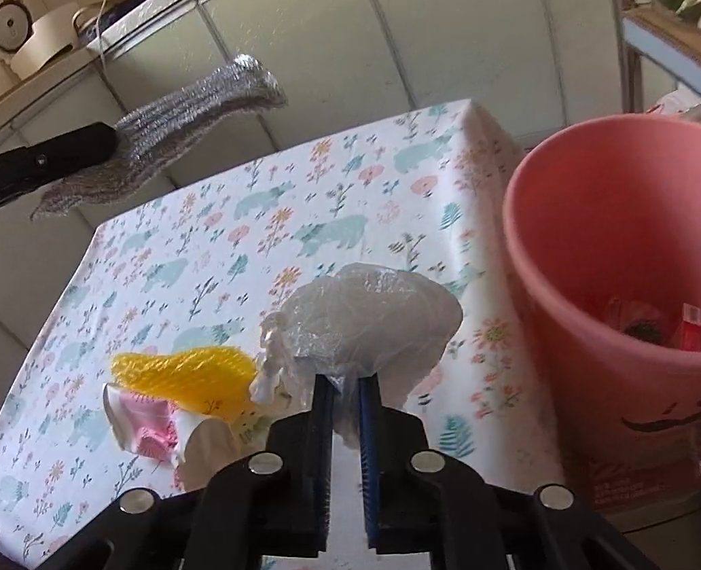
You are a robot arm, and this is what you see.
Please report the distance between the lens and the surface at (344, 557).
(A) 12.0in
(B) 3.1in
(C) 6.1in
C
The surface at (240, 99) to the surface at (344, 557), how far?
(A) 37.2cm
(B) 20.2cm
B
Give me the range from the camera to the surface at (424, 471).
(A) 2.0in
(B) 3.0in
B
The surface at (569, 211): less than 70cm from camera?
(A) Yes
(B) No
A
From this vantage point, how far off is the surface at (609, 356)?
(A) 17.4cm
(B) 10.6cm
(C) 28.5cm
A
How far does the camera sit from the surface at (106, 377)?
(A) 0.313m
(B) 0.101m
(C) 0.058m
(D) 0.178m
A
